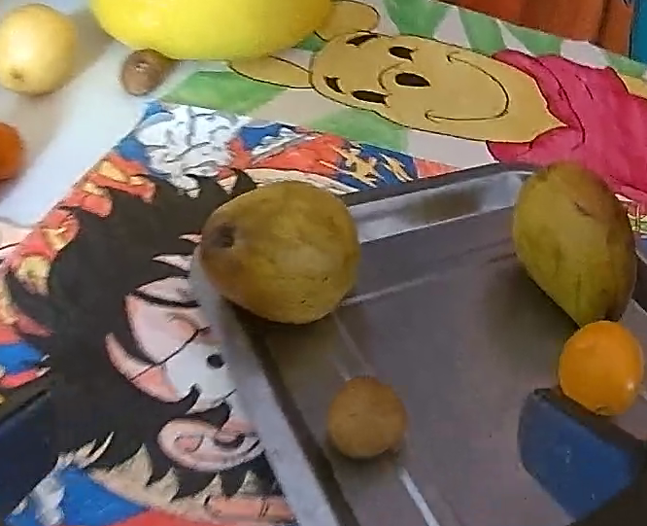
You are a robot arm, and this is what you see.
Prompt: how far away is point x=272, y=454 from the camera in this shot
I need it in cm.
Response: Roughly 22.6 centimetres.

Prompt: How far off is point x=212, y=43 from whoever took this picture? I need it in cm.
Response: Roughly 42.6 centimetres.

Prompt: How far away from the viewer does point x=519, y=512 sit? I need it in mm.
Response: Roughly 228 millimetres.

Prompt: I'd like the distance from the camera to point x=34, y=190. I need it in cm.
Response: Roughly 33.9 centimetres.

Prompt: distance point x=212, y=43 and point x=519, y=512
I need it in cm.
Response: Roughly 32.5 centimetres.

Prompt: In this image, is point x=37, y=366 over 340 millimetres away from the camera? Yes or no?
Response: No.

